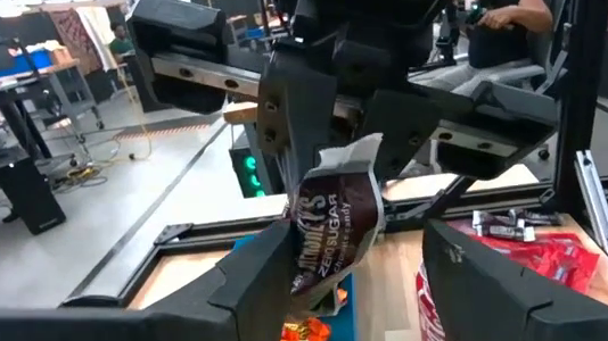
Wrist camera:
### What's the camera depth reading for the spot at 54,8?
About 4.936 metres.

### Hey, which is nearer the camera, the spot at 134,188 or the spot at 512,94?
The spot at 512,94.

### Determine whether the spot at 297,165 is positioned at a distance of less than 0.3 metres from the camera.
Yes.

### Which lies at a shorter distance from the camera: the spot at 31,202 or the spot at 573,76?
The spot at 573,76.

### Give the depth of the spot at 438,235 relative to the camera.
About 0.090 metres.

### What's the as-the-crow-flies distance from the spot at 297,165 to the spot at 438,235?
About 0.062 metres.

